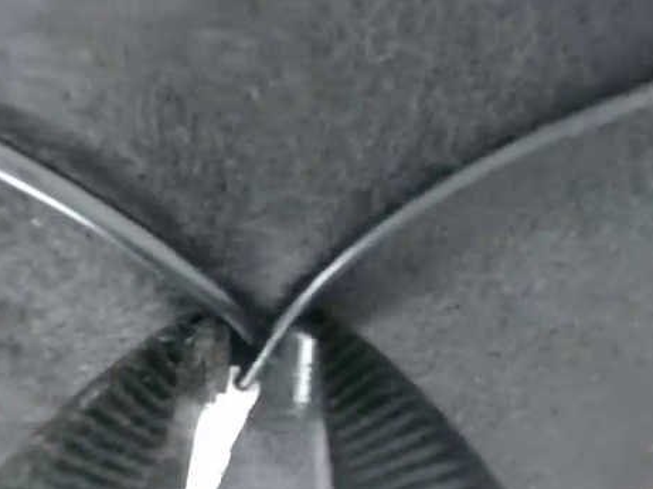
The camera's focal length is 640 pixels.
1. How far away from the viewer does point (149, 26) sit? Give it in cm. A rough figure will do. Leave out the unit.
8
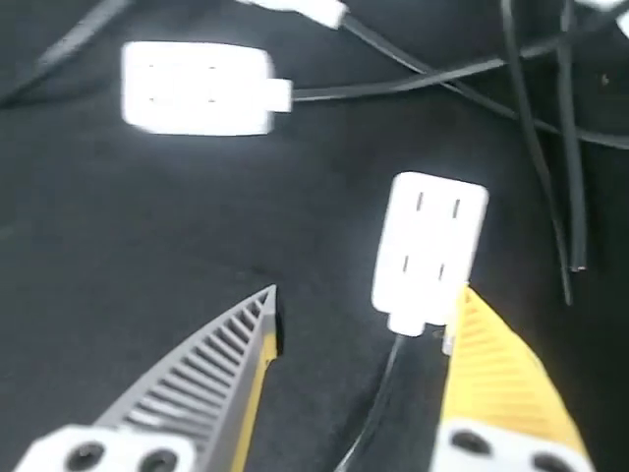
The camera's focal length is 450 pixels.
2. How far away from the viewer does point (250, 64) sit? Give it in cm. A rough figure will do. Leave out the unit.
16
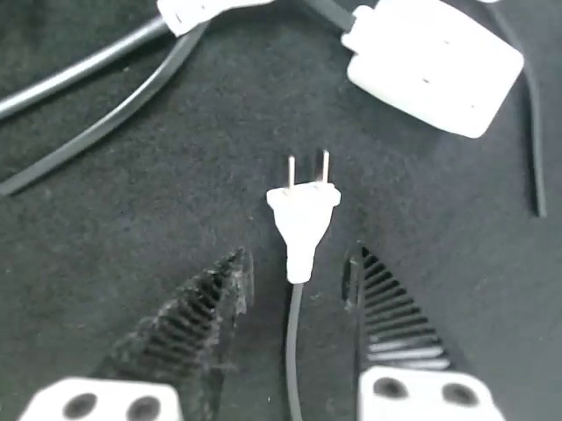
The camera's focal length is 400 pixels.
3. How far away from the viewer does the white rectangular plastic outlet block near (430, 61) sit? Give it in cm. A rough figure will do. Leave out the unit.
13
